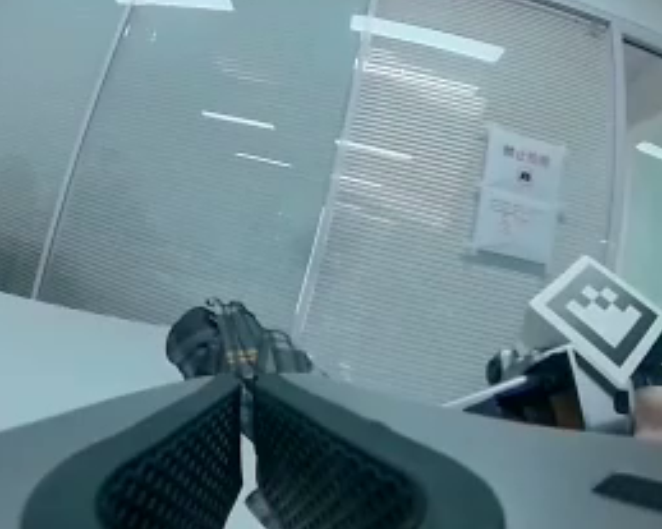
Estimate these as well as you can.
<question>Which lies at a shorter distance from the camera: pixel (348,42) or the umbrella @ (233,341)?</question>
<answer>The umbrella @ (233,341).</answer>
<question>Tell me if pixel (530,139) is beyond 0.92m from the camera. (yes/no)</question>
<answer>Yes.</answer>
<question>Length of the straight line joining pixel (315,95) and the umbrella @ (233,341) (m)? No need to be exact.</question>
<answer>Roughly 1.4m.</answer>
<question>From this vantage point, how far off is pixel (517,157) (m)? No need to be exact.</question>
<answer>Roughly 1.4m.</answer>
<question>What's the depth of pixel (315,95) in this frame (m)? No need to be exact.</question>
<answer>Roughly 1.4m.</answer>
